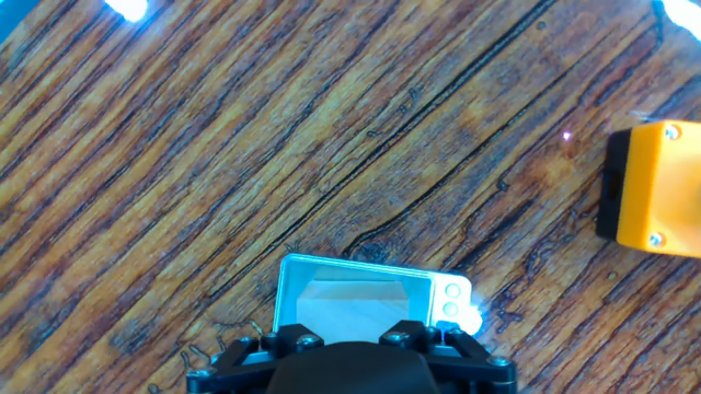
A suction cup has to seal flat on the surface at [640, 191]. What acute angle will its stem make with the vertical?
86°
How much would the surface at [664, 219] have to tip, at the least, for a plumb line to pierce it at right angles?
4°
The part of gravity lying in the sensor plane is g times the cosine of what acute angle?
86°
